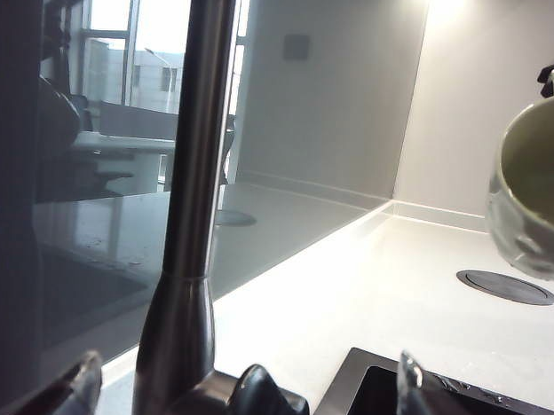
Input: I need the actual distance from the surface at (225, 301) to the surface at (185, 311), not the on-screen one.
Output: Around 0.230 metres, point to point.
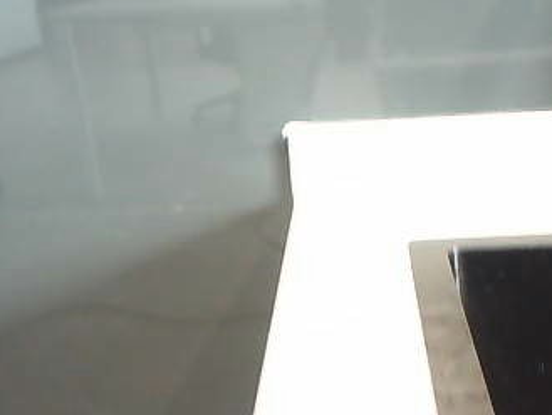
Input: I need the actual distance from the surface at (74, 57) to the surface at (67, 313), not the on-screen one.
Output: Around 0.230 metres, point to point.
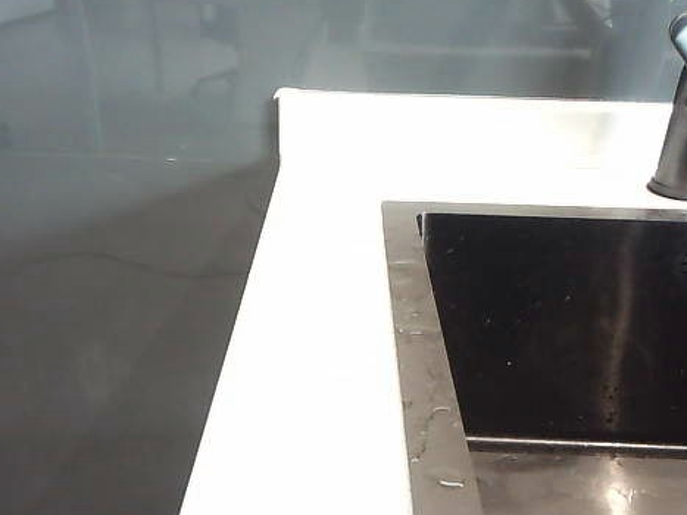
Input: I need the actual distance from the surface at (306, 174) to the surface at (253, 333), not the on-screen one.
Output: Around 0.260 metres, point to point.
